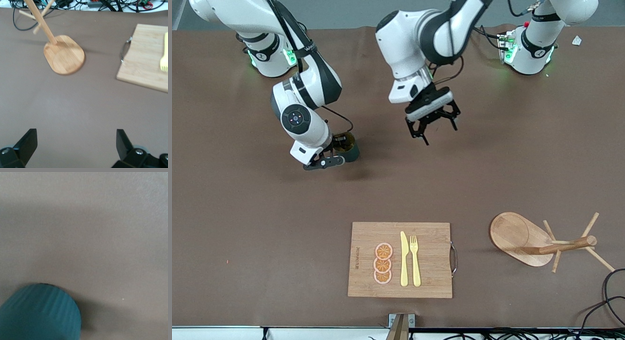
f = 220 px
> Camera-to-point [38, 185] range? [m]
I'd estimate 0.181 m.
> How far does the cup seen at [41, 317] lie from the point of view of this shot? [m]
Looks like 0.144 m.
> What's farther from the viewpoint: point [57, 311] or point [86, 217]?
Point [86, 217], by depth.
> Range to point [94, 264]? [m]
About 0.193 m.
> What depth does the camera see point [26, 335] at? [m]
About 0.123 m from the camera.
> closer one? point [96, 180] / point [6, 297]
I'd say point [96, 180].
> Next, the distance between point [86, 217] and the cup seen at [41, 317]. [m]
approx 0.087 m
